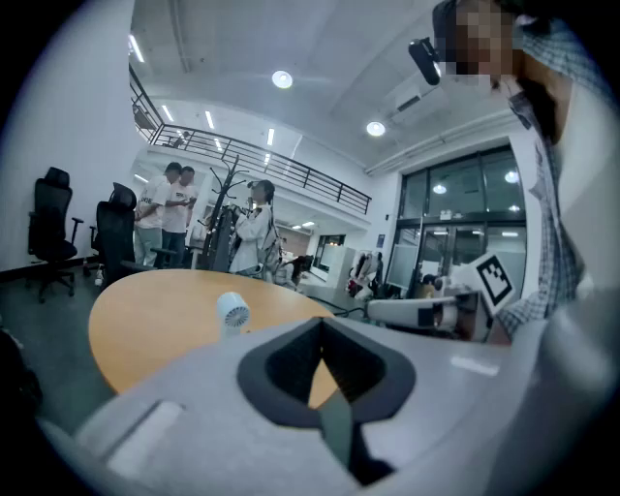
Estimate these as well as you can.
Q: Q: distance between the surface at (217,294) and the surface at (420,209)? Answer in feet.
A: 13ft
Q: Find the distance between the surface at (420,209) and the camera. Answer in feet.
A: 10ft
Q: Tell me the distance between the fan at (232,313) and the surface at (282,183). Answer in feet.
A: 11ft
Q: Which object lies further away from the lens, the surface at (217,294) or the fan at (232,313)?
A: the surface at (217,294)
Q: Which is closer to the camera if you compare the surface at (227,257) and the surface at (378,188)?
A: the surface at (227,257)
Q: How far is the surface at (214,233) away from the surface at (378,188)? Answer in feet.
A: 14ft
Q: what is distance of the surface at (427,209) to the camera
Answer in feet.
A: 9ft
Q: Checking: how far is the surface at (282,183) from my camera right now? Answer in feet.
A: 10ft
